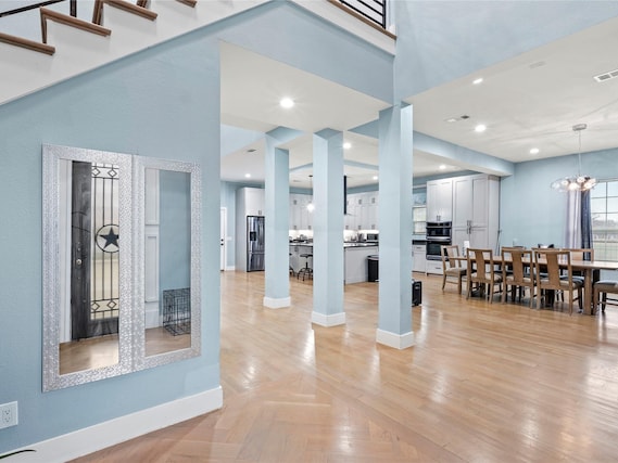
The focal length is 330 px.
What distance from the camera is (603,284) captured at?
4861 mm

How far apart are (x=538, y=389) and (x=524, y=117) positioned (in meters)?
3.90

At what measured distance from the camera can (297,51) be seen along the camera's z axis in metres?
2.80

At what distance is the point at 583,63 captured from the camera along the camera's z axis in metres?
3.18

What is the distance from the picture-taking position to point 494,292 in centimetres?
672

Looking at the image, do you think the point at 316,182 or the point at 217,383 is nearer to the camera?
the point at 217,383

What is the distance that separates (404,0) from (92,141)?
133 inches

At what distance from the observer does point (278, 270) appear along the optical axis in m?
5.51

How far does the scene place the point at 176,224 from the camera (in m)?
2.24

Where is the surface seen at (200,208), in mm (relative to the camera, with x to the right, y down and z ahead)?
(-749, -157, 2302)

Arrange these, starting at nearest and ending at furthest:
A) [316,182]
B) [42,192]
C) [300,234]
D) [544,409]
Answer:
[42,192] → [544,409] → [316,182] → [300,234]

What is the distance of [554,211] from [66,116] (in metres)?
9.06

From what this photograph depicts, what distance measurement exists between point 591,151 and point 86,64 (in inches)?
351

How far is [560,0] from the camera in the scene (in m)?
2.48

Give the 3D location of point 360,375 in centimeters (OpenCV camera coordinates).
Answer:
(45, 127, 291)

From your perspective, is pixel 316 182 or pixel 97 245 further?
pixel 316 182

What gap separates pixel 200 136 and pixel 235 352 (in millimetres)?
2245

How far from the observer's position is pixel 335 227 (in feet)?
15.0

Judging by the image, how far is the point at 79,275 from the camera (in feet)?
6.39

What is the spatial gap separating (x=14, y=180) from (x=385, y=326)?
3.38 meters

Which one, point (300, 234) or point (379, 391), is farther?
point (300, 234)

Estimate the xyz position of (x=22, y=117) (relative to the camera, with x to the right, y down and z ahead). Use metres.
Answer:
(-1.49, -0.59, 1.75)

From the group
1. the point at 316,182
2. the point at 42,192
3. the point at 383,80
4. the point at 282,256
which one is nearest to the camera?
the point at 42,192
